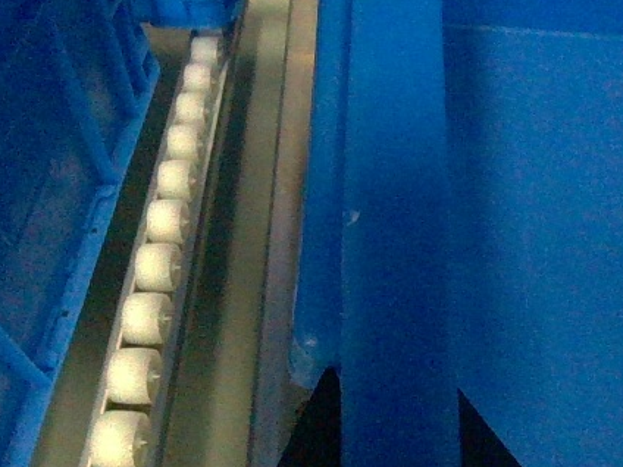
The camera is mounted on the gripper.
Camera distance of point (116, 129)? ~38.5cm.
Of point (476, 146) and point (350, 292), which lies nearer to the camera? Point (350, 292).
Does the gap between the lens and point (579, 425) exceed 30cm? No.
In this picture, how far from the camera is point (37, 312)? ~29.4cm.
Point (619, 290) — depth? ~24.9cm.
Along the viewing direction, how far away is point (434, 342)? ~7.5cm.
